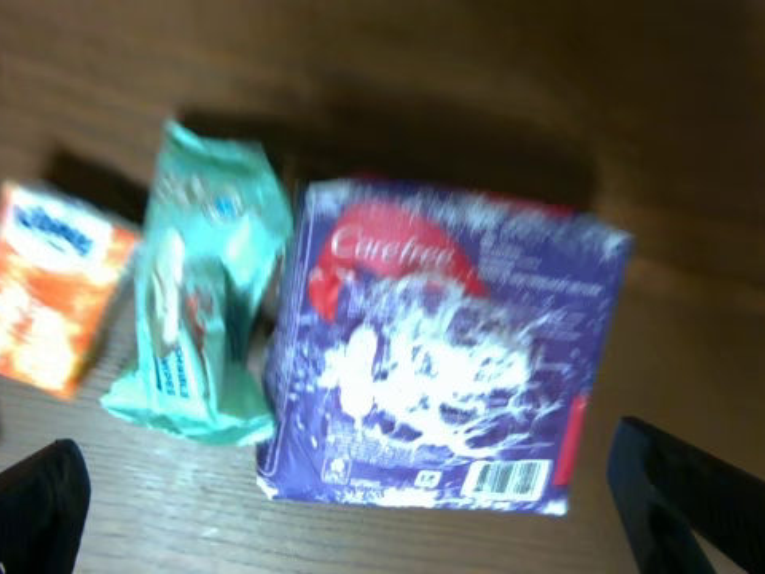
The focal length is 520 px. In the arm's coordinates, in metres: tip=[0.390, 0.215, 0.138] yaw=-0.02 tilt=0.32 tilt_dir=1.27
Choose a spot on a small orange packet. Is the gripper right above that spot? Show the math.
Small orange packet: pixel (59, 252)
Where the gripper would land: (311, 354)
Error right in the image ≈ -0.092 m
Error up in the image ≈ 0.034 m
Image right, in the arm's axes = (cos(yaw), sin(yaw)) = (cos(-0.02), sin(-0.02)) = (1.000, -0.020)
Image up, in the arm's axes = (-sin(yaw), cos(yaw)) = (0.020, 1.000)
Move = error right · image right + error up · image up = -0.092 · (1.000, -0.020) + 0.034 · (0.020, 1.000) = (-0.091, 0.036) m
New position = tip + move = (0.390, 0.215) + (-0.091, 0.036) = (0.299, 0.251) m
Length of the move = √((-0.091)² + 0.036²) = 0.098 m
Lined up (within 0.02 m)? 0.098 ≥ 0.02, so no
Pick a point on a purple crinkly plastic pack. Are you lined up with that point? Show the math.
Purple crinkly plastic pack: pixel (450, 289)
Where the gripper would land: (311, 354)
Error right in the image ≈ 0.048 m
Error up in the image ≈ 0.023 m
Image right, in the arm's axes = (cos(yaw), sin(yaw)) = (cos(-0.02), sin(-0.02)) = (1.000, -0.020)
Image up, in the arm's axes = (-sin(yaw), cos(yaw)) = (0.020, 1.000)
Move = error right · image right + error up · image up = 0.048 · (1.000, -0.020) + 0.023 · (0.020, 1.000) = (0.048, 0.022) m
New position = tip + move = (0.390, 0.215) + (0.048, 0.022) = (0.438, 0.237) m
Length of the move = √(0.048² + 0.022²) = 0.053 m
Lined up (within 0.02 m)? 0.053 ≥ 0.02, so no
